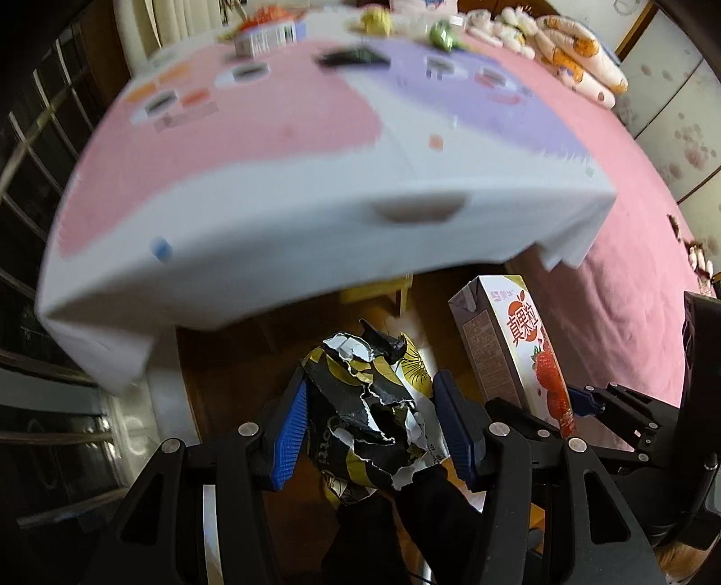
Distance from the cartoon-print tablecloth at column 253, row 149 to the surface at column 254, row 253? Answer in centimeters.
9.3cm
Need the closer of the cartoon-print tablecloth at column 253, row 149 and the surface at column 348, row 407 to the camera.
the surface at column 348, row 407
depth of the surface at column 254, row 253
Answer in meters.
0.189m
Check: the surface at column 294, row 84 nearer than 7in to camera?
no
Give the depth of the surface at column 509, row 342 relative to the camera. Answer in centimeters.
16.1cm
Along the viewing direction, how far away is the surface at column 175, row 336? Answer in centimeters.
71.8cm
